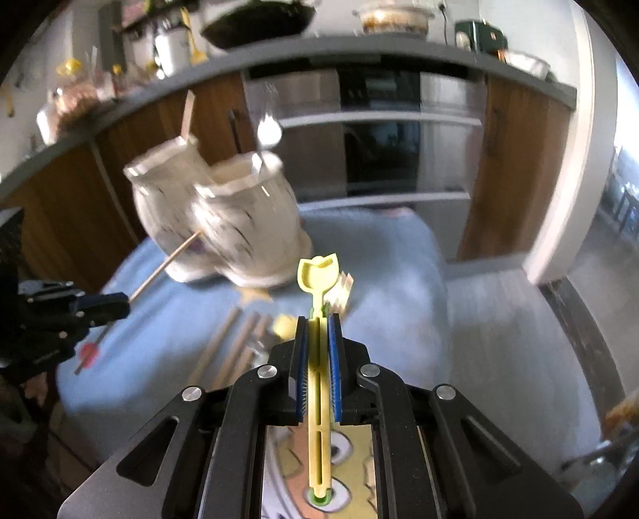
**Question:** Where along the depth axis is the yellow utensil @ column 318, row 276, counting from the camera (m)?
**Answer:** About 0.144 meters.

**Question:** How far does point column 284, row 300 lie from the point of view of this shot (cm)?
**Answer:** About 23.6 centimeters.

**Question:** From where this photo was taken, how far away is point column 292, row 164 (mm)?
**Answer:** About 546 millimeters.

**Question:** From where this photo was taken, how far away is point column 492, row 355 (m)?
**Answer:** About 0.614 meters.

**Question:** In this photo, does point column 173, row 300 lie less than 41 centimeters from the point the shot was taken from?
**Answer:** Yes.

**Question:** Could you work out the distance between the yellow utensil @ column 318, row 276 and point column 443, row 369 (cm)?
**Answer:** About 12.5 centimeters.

